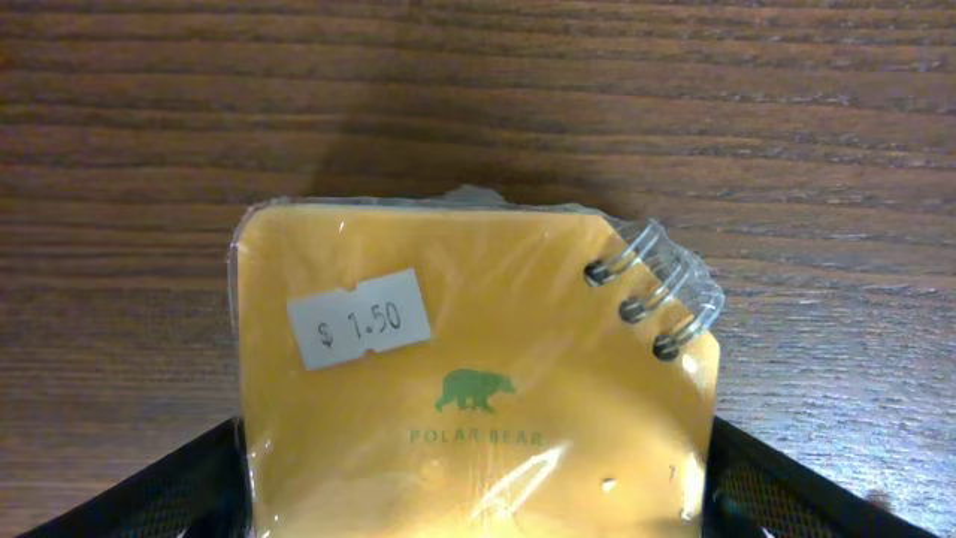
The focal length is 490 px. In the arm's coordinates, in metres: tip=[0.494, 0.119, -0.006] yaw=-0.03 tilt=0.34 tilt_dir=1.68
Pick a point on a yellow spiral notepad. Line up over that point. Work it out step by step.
Yellow spiral notepad: pixel (480, 353)
Where the gripper would land: (474, 441)
Gap right in the image ≈ 0.002 m
Gap up in the image ≈ 0.023 m
Image right, in the arm's axes = (cos(yaw), sin(yaw)) = (cos(-0.03), sin(-0.03)) = (1.000, -0.030)
Image up, in the arm's axes = (-sin(yaw), cos(yaw)) = (0.030, 1.000)
Move = gap right * image right + gap up * image up = 0.002 * (1.000, -0.030) + 0.023 * (0.030, 1.000) = (0.003, 0.023) m
Target = tip + move = (0.494, 0.119) + (0.003, 0.023) = (0.497, 0.142) m
Distance to move = sqrt(0.003^2 + 0.023^2) = 0.023 m
Already lined up (within 0.02 m)? 0.023 >= 0.02, so no
